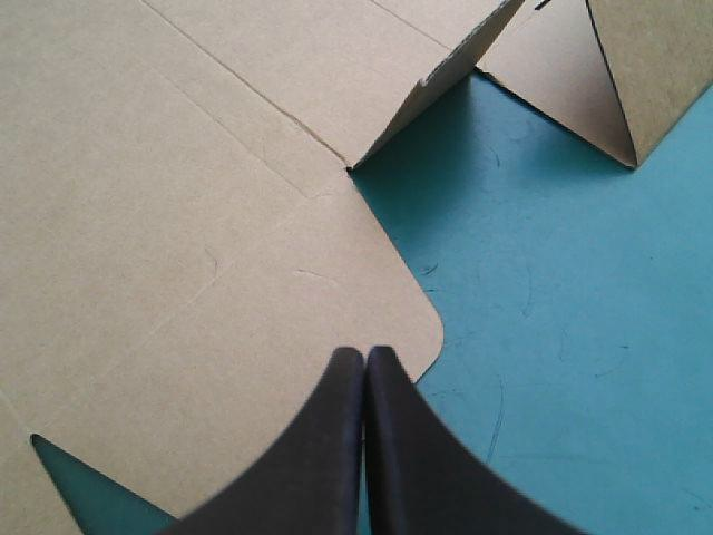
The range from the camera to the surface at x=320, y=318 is 9.5 inches.
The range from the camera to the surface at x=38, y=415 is 8.9 inches.
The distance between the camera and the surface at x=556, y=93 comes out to 11.8 inches.
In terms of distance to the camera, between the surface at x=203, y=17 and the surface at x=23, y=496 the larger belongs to the surface at x=203, y=17.
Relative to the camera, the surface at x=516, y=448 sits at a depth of 8.6 inches.
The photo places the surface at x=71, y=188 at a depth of 10.8 inches.
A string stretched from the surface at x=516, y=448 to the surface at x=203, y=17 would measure 11.2 inches.
